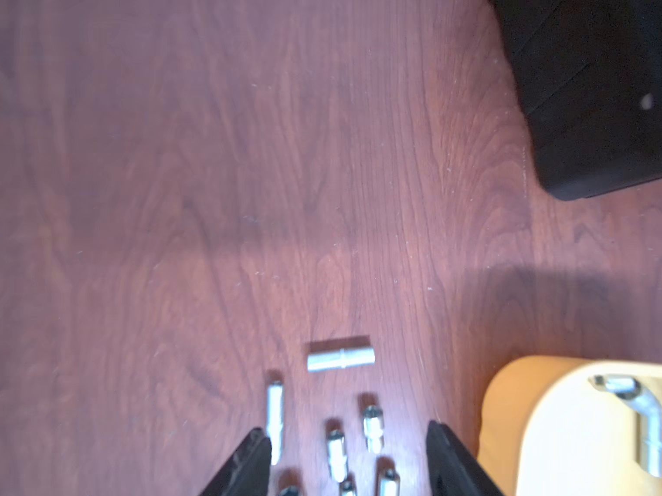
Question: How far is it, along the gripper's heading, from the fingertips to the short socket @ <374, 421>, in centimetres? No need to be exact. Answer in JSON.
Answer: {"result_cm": 7}

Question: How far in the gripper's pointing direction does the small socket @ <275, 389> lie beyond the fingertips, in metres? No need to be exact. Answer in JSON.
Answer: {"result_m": 0.08}

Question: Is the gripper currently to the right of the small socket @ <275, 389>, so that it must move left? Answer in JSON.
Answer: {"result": true}

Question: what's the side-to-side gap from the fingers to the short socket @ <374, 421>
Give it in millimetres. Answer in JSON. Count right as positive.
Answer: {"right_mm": 14}

